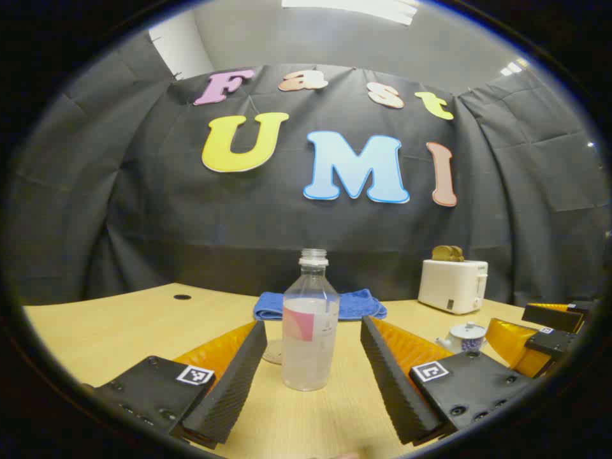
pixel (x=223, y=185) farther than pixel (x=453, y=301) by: 0.237 m
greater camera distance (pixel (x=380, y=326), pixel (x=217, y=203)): Pixel (x=217, y=203)
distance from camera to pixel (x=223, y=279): 0.650 m
